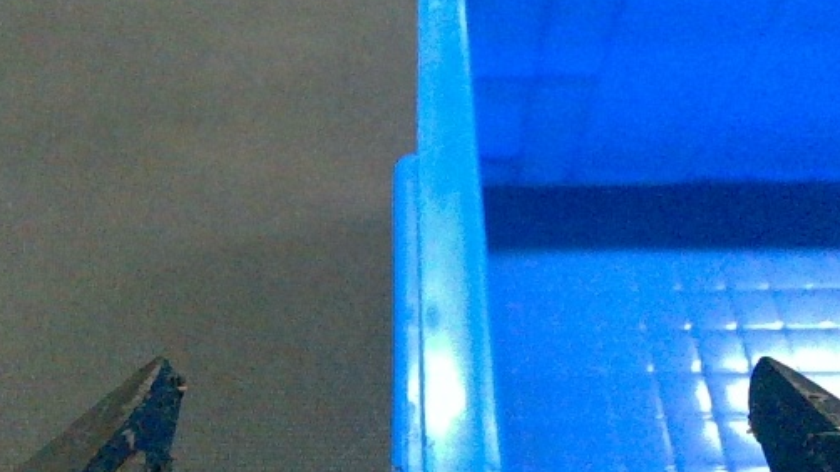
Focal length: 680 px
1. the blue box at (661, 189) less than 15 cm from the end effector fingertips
No.
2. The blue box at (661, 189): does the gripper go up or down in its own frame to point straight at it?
Down.
